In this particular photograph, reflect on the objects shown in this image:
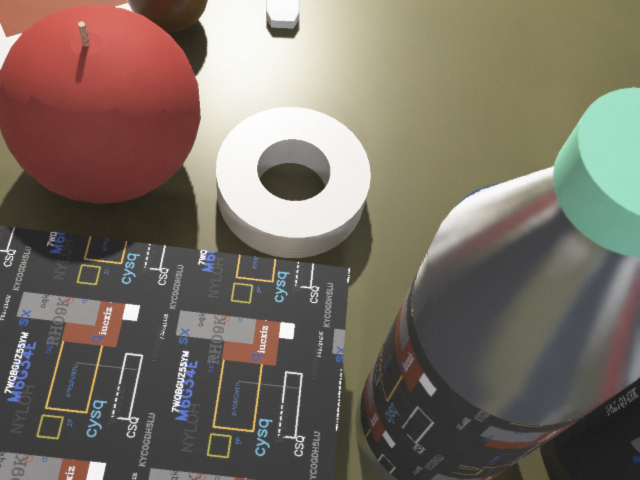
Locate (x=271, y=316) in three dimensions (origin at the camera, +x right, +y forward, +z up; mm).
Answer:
(-18, 290, -28)

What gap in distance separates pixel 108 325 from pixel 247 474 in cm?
7.4

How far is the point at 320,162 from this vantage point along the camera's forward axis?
351 mm

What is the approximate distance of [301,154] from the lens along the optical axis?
355 millimetres

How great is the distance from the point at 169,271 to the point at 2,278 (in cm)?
6.1

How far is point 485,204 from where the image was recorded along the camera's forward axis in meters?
0.183

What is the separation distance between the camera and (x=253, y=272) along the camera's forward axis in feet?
0.978

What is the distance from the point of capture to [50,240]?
296 millimetres

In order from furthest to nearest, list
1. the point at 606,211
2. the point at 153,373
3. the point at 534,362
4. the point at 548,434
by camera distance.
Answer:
the point at 153,373 → the point at 548,434 → the point at 534,362 → the point at 606,211

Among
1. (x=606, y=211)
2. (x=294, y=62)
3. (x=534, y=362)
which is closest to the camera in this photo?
(x=606, y=211)

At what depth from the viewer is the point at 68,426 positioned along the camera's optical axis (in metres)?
0.265

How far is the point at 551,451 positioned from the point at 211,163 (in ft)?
0.623

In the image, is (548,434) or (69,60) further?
(69,60)

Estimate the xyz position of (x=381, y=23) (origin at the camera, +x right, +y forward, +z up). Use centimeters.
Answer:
(3.2, 40.8, 11.3)

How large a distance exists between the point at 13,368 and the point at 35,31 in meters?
0.126

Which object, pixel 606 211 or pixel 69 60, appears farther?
pixel 69 60

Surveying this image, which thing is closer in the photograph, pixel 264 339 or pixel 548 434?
pixel 548 434

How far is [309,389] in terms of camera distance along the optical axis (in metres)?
0.279

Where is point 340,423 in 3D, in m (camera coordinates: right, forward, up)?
(0.008, 0.307, -0.072)

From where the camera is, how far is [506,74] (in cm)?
39.9

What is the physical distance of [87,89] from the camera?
0.283 m

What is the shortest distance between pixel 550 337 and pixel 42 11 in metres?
0.321

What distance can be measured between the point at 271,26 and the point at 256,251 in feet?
0.419
